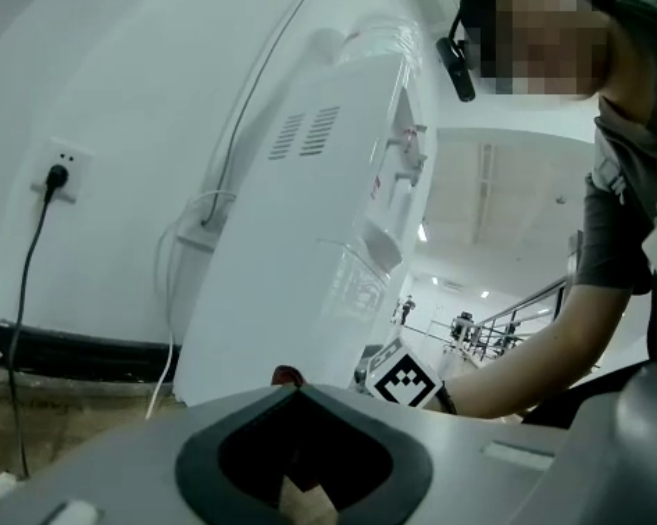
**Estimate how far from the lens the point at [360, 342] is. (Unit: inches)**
It's 14.1 inches away.

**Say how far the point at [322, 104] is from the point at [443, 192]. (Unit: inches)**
The distance is about 193.3 inches.

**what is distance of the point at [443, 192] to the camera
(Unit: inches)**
Around 172.5 inches.

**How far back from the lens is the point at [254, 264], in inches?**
Looks like 12.7 inches.

